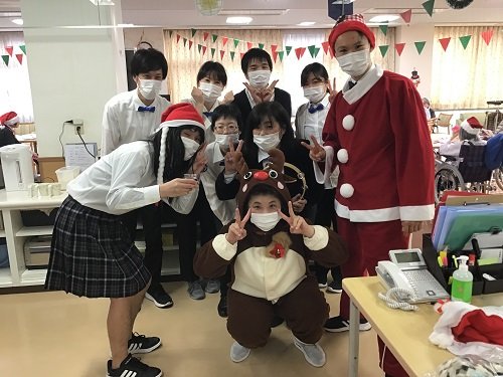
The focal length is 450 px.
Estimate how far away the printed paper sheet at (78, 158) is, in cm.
338.0
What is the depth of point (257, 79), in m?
2.93
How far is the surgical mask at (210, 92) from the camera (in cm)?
276.0
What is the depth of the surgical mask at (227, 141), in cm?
255.2
